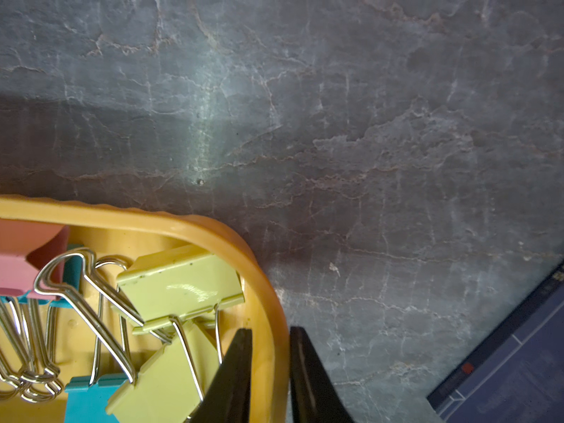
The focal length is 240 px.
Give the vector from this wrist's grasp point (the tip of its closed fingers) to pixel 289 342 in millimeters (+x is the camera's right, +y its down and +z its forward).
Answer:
(8, -9, -15)

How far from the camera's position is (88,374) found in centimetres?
14.1

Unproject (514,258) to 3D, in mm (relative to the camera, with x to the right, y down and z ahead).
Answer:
(151, 28, 164)

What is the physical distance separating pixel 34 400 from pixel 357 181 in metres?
0.236

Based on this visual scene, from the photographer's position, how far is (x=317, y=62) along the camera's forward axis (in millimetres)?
136

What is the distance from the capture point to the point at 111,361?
140mm

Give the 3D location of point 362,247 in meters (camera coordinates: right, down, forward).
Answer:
(0.050, 0.021, 0.154)

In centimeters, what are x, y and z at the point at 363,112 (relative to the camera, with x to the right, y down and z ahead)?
(4.7, -5.4, 14.2)

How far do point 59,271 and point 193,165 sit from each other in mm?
86

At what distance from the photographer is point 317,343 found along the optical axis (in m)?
0.161

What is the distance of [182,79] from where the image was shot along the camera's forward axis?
13.1 cm

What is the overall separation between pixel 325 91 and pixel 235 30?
0.194ft

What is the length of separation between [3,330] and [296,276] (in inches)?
6.85

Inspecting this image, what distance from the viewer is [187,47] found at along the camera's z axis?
12.9 cm

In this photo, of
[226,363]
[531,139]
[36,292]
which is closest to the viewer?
[226,363]

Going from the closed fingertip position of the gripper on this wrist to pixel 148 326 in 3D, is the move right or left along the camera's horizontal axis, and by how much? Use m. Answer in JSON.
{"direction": "left", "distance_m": 0.063}

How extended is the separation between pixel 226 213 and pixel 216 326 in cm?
6.0

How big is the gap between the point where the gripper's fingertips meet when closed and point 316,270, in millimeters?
66

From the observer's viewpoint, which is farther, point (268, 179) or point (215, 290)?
point (268, 179)

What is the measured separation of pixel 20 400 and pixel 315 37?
273 mm

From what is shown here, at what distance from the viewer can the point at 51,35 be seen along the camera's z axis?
12.1 centimetres

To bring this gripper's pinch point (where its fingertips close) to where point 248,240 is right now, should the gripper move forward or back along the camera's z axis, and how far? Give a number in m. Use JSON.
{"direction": "forward", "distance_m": 0.051}

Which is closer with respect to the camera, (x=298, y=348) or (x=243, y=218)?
(x=298, y=348)

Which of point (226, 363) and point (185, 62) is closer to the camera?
point (226, 363)

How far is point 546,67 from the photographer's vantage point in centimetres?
14.8

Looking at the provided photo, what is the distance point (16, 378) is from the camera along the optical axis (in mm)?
135

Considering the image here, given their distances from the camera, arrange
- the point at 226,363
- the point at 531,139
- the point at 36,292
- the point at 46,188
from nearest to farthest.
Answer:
1. the point at 226,363
2. the point at 36,292
3. the point at 46,188
4. the point at 531,139
